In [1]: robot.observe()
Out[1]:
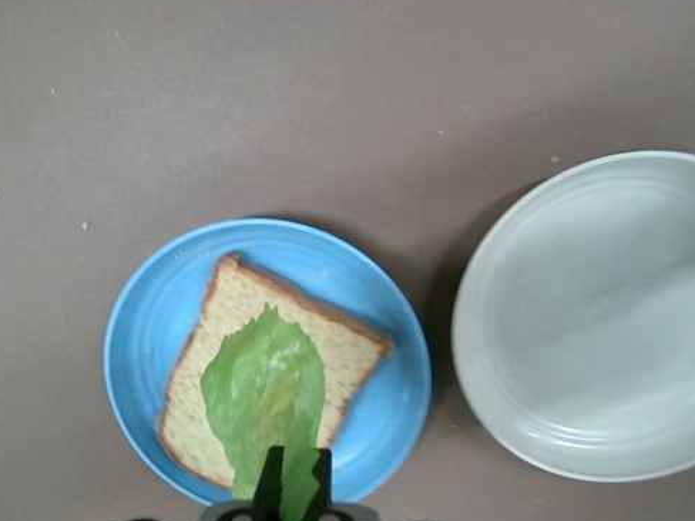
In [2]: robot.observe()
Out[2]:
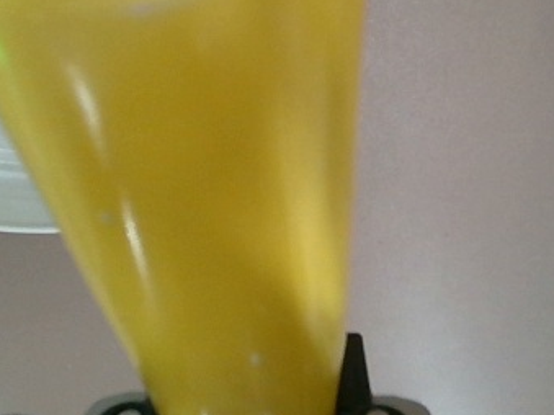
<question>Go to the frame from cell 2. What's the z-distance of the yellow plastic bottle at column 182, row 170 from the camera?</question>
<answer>8.9 cm.</answer>
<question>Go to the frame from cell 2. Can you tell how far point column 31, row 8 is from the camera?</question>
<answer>8.1 cm.</answer>
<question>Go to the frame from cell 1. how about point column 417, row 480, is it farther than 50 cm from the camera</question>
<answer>No.</answer>
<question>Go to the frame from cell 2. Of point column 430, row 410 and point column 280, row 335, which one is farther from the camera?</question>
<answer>Point column 430, row 410.</answer>
